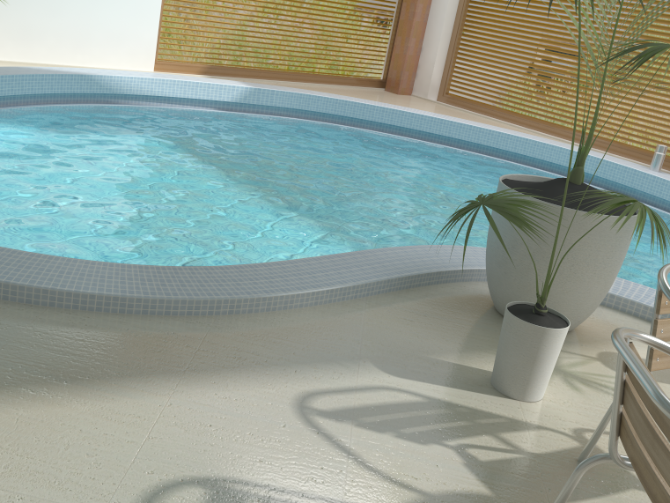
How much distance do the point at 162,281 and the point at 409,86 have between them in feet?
30.4

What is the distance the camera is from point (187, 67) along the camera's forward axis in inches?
392

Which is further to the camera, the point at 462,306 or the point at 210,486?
the point at 462,306

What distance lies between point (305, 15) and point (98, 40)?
8.36 m

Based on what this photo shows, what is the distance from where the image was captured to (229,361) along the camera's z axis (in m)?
2.93

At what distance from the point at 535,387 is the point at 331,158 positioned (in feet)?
16.8

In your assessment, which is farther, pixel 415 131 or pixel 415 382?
pixel 415 131

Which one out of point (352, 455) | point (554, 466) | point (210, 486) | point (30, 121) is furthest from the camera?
point (30, 121)

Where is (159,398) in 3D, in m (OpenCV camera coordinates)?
(-0.59, 0.49, 2.60)

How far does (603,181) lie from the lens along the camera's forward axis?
9.03m

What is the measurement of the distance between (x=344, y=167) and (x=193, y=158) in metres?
1.55

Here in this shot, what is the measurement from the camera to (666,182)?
8330 millimetres

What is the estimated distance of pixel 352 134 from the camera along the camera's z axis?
944cm

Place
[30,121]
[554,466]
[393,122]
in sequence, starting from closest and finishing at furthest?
[554,466] < [30,121] < [393,122]

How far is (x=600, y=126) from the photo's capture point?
10327 millimetres

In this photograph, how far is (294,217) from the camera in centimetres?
574

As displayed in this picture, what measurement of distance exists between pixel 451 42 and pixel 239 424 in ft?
33.1

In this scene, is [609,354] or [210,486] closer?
[210,486]

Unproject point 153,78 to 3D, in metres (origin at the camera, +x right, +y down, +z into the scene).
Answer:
(-2.05, -1.95, 8.67)

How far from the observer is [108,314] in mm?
3106

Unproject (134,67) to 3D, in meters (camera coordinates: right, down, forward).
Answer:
(-2.44, -2.23, 9.29)

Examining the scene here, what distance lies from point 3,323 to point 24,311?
0.13 meters

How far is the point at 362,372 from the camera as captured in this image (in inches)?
121
